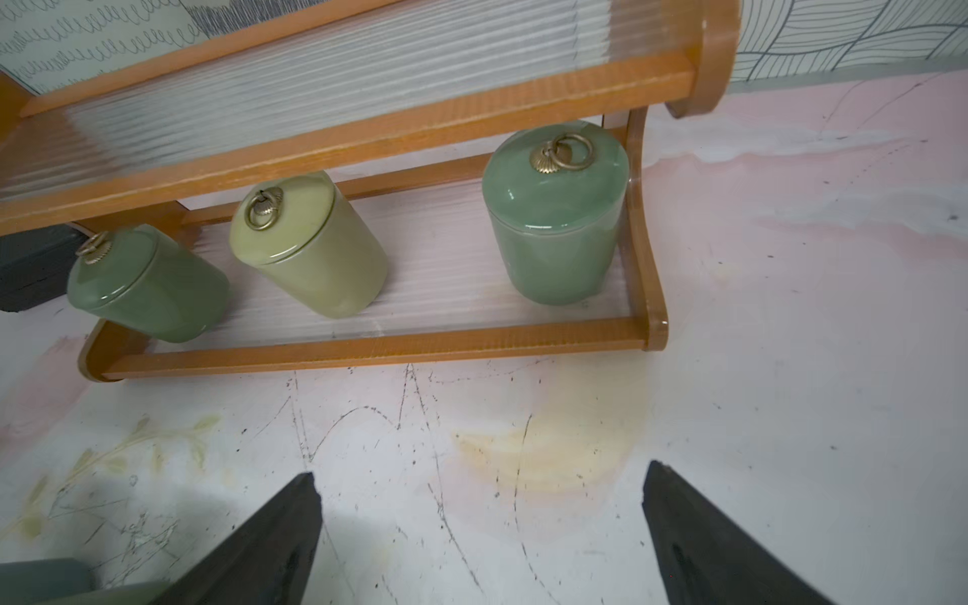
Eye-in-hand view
Q: Per the end effector's camera, does it need to go up or down to point at the green canister at pixel [556, 173]?
[A] up
[B] down
A: A
Q: Per the end effector's camera, does it need to go up or down to point at the olive canister at pixel [300, 234]?
[A] down
[B] up
A: B
Q: The gripper tips — how far from the glossy olive-green cylindrical canister at pixel [139, 280]?
[A] 14.2 cm
[B] 6.5 cm
[C] 30.7 cm
A: C
Q: Is the green canister at pixel [556, 173] to your left, gripper-wise?
[A] No
[B] Yes
A: A
Q: If I wanted my jaws lined up with the olive canister at pixel [300, 234], how far would I slide sideways?
[A] left 11.4 cm
[B] right 11.4 cm
A: A
Q: Would a 30 cm advance of the TCP along its approach vector fall short of the olive canister at pixel [300, 234]?
[A] Yes
[B] No
A: B
Q: would 10 cm of forward travel leave the gripper short of the green canister at pixel [556, 173]
[A] Yes
[B] No
A: A
